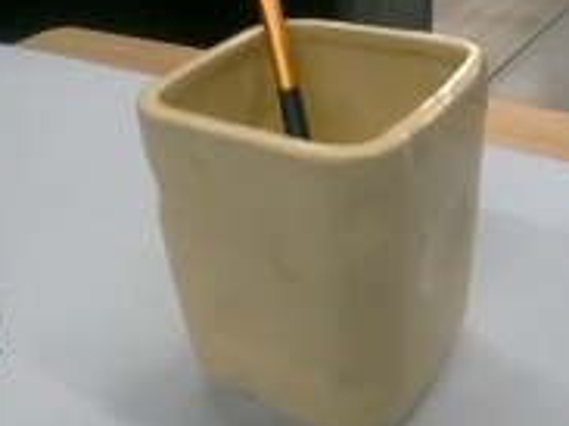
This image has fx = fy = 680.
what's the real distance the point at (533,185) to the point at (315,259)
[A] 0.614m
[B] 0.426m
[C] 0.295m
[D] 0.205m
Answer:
D
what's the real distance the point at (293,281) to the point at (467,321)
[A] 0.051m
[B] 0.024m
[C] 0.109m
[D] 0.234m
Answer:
C
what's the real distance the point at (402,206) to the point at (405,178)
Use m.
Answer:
0.008m
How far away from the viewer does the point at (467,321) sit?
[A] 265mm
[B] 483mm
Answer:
A
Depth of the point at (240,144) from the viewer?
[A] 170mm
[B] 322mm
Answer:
A
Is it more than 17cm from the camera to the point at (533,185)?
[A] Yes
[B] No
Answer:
A
